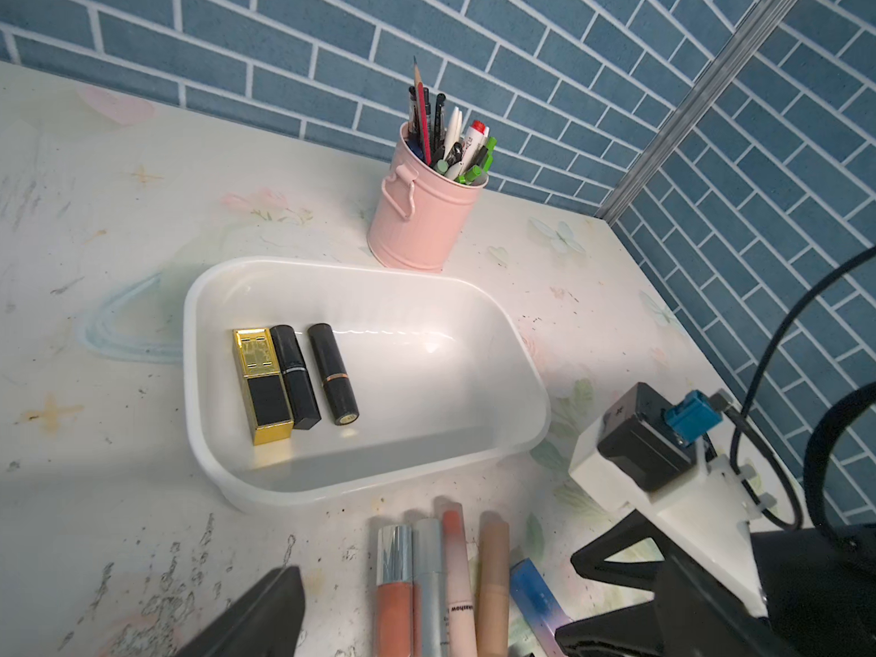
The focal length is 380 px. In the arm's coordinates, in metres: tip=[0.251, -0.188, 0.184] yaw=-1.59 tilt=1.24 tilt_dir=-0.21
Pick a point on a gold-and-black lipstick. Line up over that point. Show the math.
Gold-and-black lipstick: pixel (263, 385)
Spot straight below the gripper: (325, 651)
Gap right in the picture ≈ -0.080 m
Gap up in the picture ≈ 0.129 m
Picture right, in the arm's axes = (cos(yaw), sin(yaw)) = (cos(-1.59), sin(-1.59)) = (-0.019, -1.000)
Picture up, in the arm's axes = (-sin(yaw), cos(yaw)) = (1.000, -0.019)
Move = gap right × picture right + gap up × picture up = -0.080 × (-0.019, -1.000) + 0.129 × (1.000, -0.019) = (0.131, 0.078) m
New position = tip + move = (0.251, -0.188) + (0.131, 0.078) = (0.382, -0.110) m
Distance to move = √(0.131² + 0.078²) = 0.152 m
Already lined up (within 0.02 m)? 0.152 ≥ 0.02, so no
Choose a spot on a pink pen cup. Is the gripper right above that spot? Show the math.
Pink pen cup: pixel (423, 221)
Spot straight below the gripper: (325, 651)
Gap right in the picture ≈ -0.002 m
Gap up in the picture ≈ 0.314 m
Picture right, in the arm's axes = (cos(yaw), sin(yaw)) = (cos(-1.59), sin(-1.59)) = (-0.019, -1.000)
Picture up, in the arm's axes = (-sin(yaw), cos(yaw)) = (1.000, -0.019)
Move = gap right × picture right + gap up × picture up = -0.002 × (-0.019, -1.000) + 0.314 × (1.000, -0.019) = (0.314, -0.004) m
New position = tip + move = (0.251, -0.188) + (0.314, -0.004) = (0.565, -0.192) m
Distance to move = √(0.314² + (-0.004)²) = 0.314 m
Lined up (within 0.02 m)? 0.314 ≥ 0.02, so no
